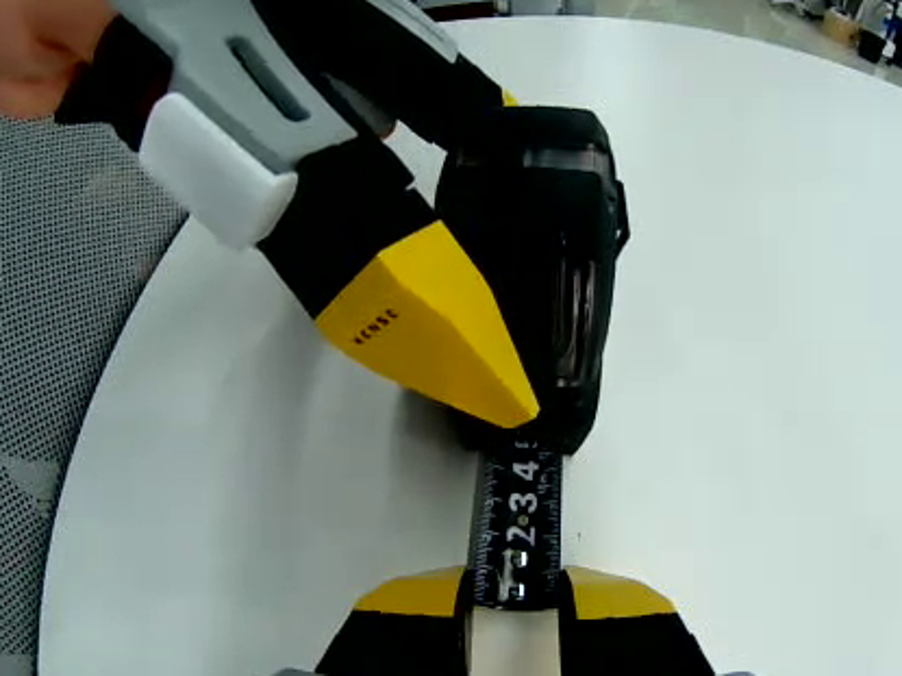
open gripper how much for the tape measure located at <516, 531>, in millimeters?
23 millimeters
